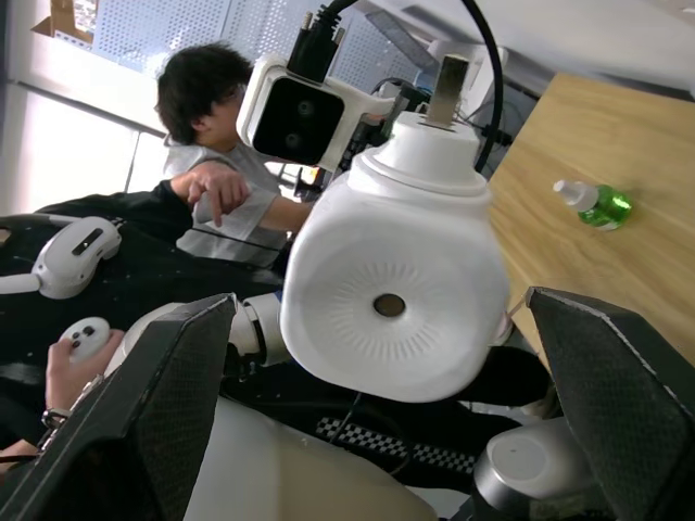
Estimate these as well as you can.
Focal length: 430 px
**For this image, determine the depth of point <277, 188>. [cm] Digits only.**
103.0

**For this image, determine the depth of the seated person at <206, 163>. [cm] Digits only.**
89.5

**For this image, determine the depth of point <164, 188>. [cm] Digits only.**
88.9

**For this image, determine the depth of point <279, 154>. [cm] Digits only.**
23.2

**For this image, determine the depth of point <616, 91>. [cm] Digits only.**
49.9

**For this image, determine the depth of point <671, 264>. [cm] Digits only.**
36.9

